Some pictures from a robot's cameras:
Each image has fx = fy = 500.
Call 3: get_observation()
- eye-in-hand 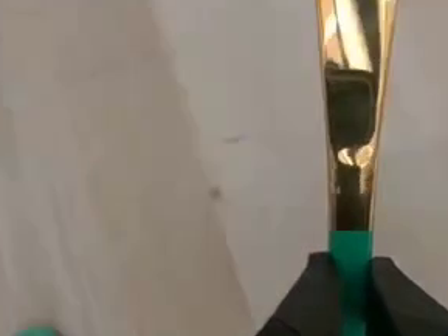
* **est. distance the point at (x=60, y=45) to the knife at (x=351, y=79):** 17 cm
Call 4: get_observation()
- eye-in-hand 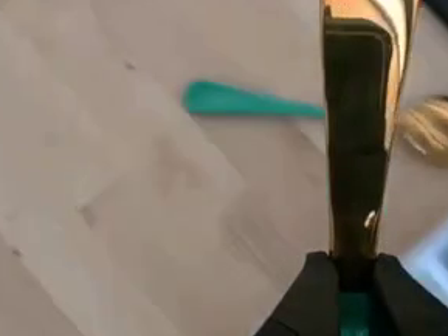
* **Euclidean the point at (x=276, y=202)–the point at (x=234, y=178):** 3 cm
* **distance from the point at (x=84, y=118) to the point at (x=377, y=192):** 28 cm
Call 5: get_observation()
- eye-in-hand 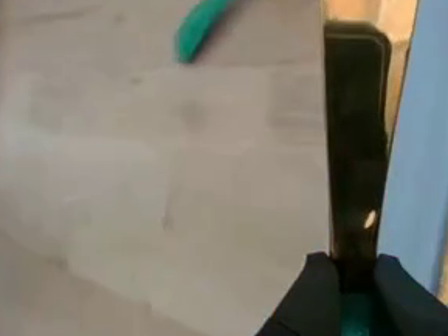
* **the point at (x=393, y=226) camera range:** 19 cm
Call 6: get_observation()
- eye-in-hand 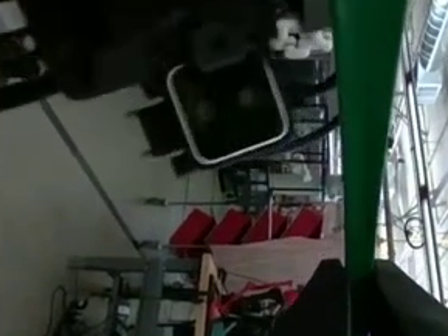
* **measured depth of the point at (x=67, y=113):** 305 cm
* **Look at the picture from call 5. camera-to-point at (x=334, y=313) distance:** 7 cm
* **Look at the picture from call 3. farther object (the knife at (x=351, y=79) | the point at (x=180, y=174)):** the point at (x=180, y=174)
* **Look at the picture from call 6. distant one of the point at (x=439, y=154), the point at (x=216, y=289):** the point at (x=439, y=154)
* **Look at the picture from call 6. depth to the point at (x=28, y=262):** 266 cm
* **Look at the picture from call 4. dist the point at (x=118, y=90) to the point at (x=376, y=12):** 27 cm
